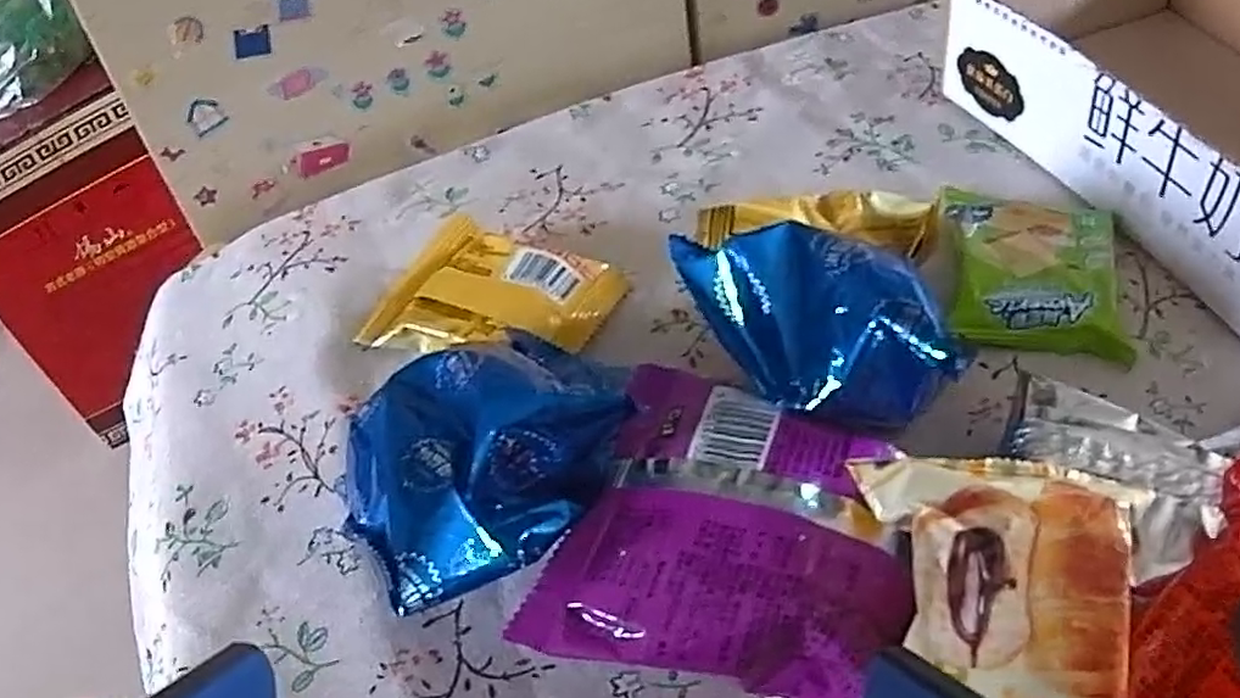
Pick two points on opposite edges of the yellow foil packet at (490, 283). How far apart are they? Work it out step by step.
Actual span: about 9.1 cm
Edge pixels: (394, 283), (627, 283)
Apparent span = 627 - 394 = 233 px
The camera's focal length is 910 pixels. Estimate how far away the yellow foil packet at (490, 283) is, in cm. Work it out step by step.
Distance = focal length * actual span / apparent span = 910 * 9.1 / 233 = 35.5 cm
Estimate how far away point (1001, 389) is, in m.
0.279
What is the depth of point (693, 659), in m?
0.210
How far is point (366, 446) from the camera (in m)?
0.251
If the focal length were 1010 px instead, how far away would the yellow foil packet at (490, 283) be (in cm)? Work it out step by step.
Distance = focal length * actual span / apparent span = 1010 * 9.1 / 233 = 39.4 cm
